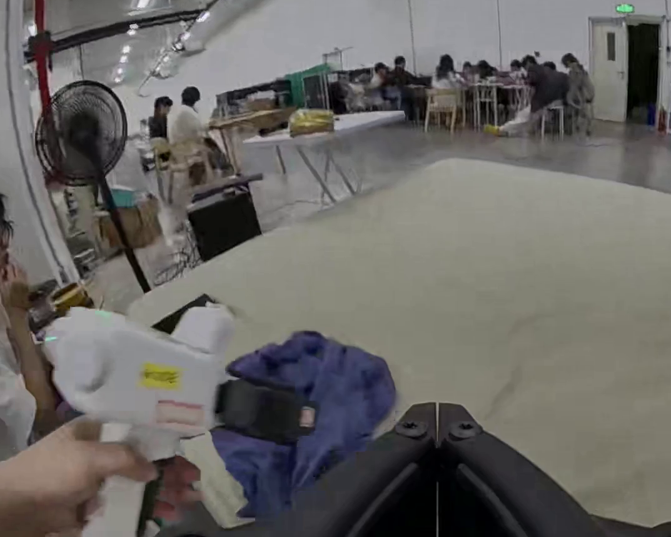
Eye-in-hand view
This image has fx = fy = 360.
**Could you check if pixel (332, 104) is closer to the camera than 11 metres? Yes or no?**
Yes.

**camera to pixel (157, 327) distance pls**
0.75 metres.

**Depth of pixel (347, 217) from the viewer?**
1.11 metres.

**So how far away from us is pixel (446, 351) in this picture?**
0.52 metres.

**Tell me how far into the scene pixel (428, 114) sits, measured from the camera.**
5.16 metres.

